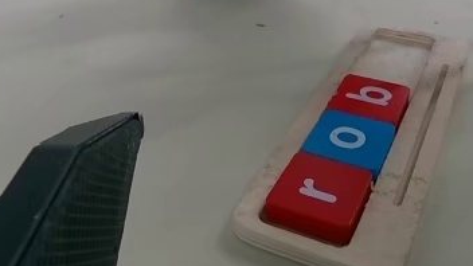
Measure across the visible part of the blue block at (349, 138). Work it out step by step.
Real size ≈ 3.0 cm
Endpoints: (315, 125), (387, 153)
Size in the image = √((387 - 315)² + (153 - 125)²) = 77 px
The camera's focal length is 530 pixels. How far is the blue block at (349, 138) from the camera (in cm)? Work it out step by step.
Depth = focal length · real size / size in the image = 530 · 3.0 / 77 = 20.6 cm
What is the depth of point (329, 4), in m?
0.325
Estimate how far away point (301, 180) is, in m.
0.183
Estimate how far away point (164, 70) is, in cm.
26.9
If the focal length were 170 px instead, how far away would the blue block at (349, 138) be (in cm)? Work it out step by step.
Depth = focal length · real size / size in the image = 170 · 3.0 / 77 = 6.6 cm
